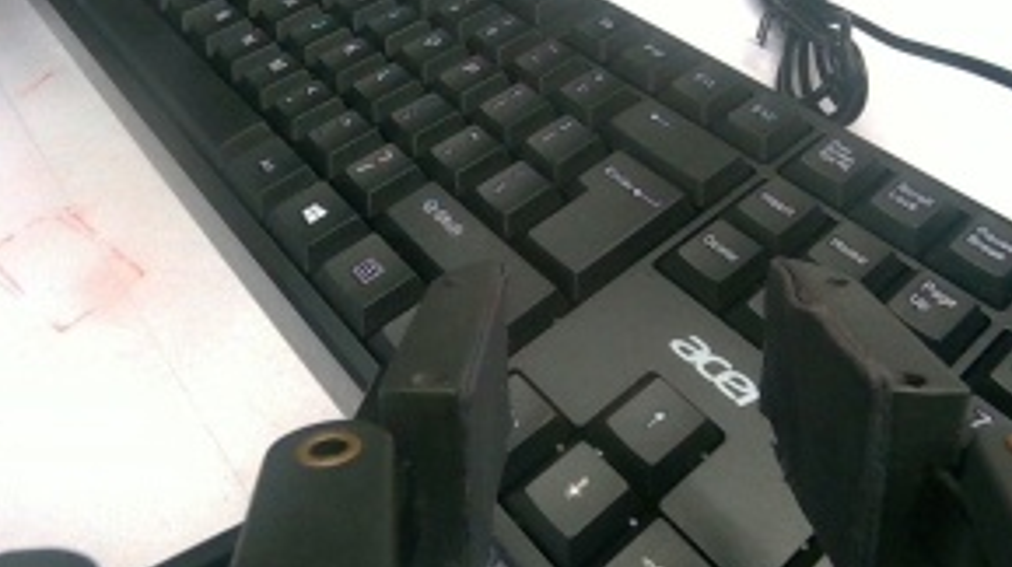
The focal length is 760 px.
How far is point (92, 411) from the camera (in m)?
0.17
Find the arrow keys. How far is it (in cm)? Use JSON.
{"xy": [600, 481], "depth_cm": 13.0}
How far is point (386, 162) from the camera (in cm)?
18.4
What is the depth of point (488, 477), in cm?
8.3
